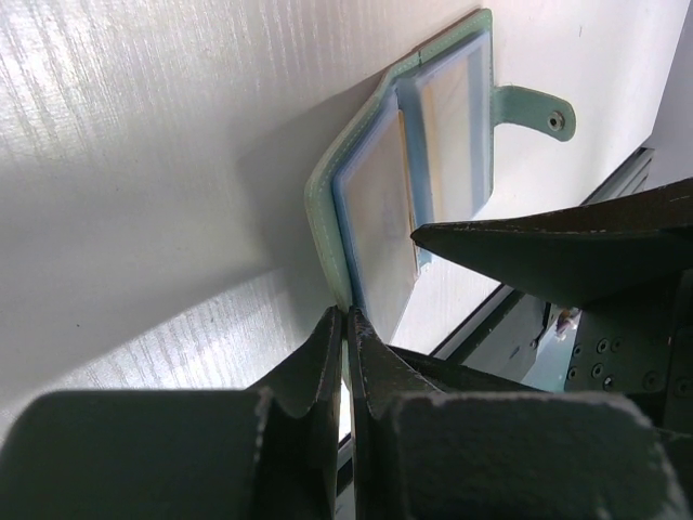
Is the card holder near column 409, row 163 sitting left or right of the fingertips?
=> right
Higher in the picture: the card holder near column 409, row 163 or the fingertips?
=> the card holder near column 409, row 163
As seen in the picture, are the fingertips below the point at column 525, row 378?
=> no
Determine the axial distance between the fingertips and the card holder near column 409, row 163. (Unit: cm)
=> 7.6
